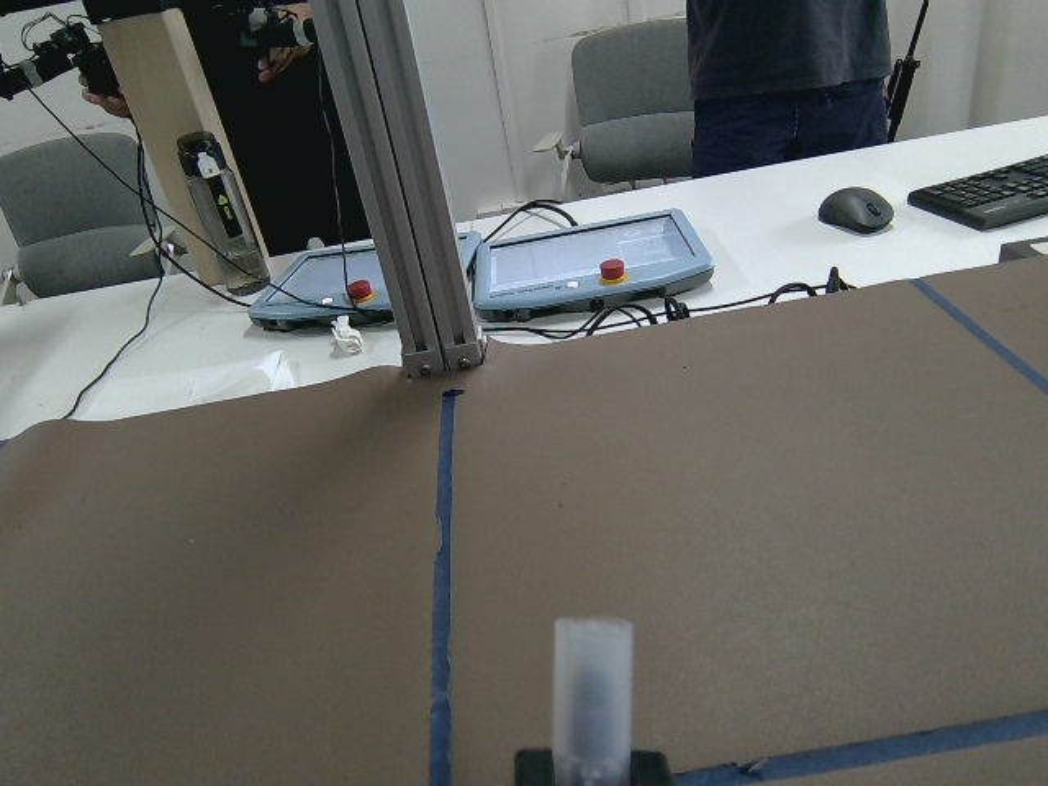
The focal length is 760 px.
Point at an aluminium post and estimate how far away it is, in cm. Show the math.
Location: (403, 182)
Opposite edges: (361, 191), (441, 172)
Span in the image = sqrt((441 - 361)^2 + (191 - 172)^2) = 82 px
Physical span: about 5.9 cm
Distance from the camera = focal length * physical span / span in the image = 760 * 5.9 / 82 = 54.7 cm
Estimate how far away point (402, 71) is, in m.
0.508
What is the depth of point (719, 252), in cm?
101.2
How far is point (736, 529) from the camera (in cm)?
43.1
